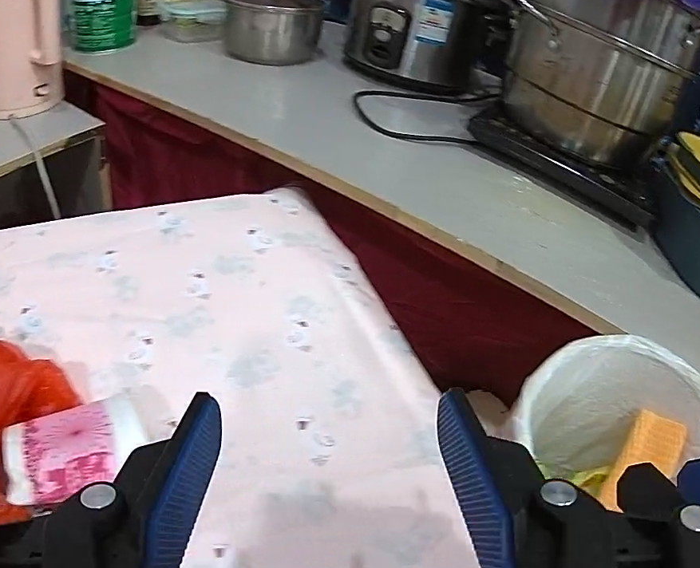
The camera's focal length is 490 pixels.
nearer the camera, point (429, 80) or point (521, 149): Point (521, 149)
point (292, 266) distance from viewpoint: 43.0 centimetres
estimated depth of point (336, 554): 25.3 centimetres
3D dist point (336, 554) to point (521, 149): 52.0 centimetres
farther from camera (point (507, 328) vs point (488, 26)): Point (488, 26)
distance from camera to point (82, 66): 66.3 centimetres
